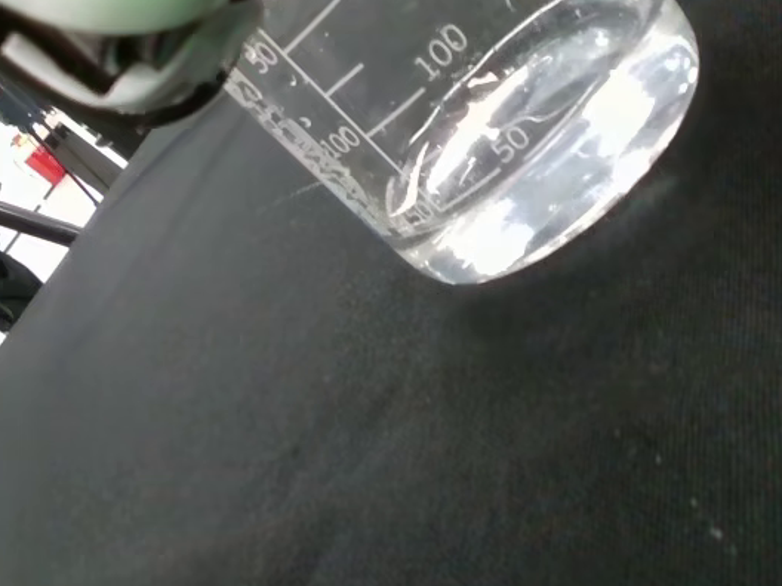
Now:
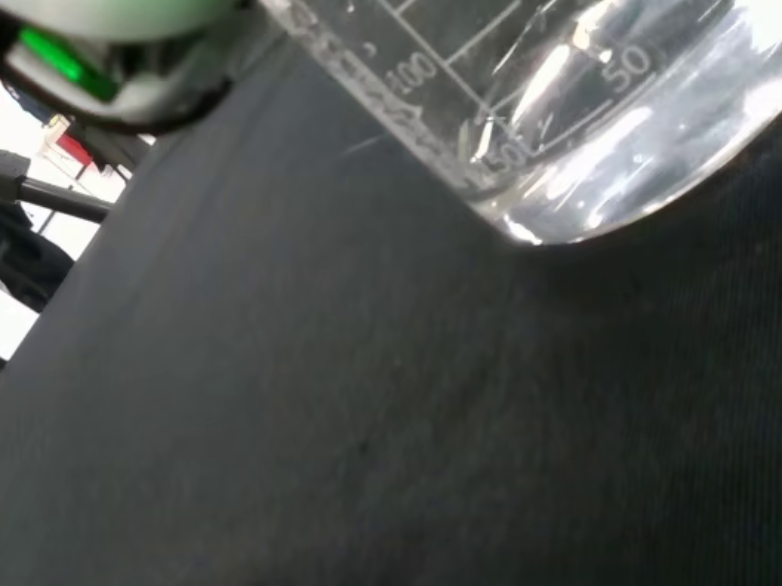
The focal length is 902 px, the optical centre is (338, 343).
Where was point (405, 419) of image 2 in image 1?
[328, 426]
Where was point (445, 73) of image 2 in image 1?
[367, 143]
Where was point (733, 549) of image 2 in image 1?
[547, 517]
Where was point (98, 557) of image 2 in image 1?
[60, 552]
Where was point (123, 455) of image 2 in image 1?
[86, 462]
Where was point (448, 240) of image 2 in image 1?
[374, 277]
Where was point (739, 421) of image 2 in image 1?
[563, 423]
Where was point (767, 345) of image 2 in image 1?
[588, 367]
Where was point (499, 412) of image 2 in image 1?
[400, 419]
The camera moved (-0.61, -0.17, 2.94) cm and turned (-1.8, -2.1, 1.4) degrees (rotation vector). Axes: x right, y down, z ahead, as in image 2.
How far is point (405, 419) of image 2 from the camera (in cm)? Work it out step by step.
Same point in image 1: (328, 426)
Lens distortion: small
With the camera's turn undone = (328, 426) rotated by (1.8, 2.1, -1.4) degrees = (363, 397)
Parallax in x = 363 - 405 = -42 px
Pixels from centre = 363 - 338 = 25 px
Depth = (focal length * move right - pixels from centre * move ahead) / parallax = (902 * (-0.61) - 25 * 2.94) / (-42) = (-550.22 - 73.5) / (-42) = -623.72 / (-42) = 14.9 cm
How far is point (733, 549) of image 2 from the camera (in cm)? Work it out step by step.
Same point in image 1: (547, 517)
Lens distortion: small
With the camera's turn undone = (547, 517) rotated by (1.8, 2.1, -1.4) degrees = (585, 484)
Parallax in x = 585 - 733 = -148 px
Pixels from centre = 585 - 338 = 247 px
Depth = (focal length * move right - pixels from centre * move ahead) / parallax = (902 * (-0.61) - 247 * 2.94) / (-148) = (-550.22 - 726.18) / (-148) = -1276.4 / (-148) = 8.6 cm
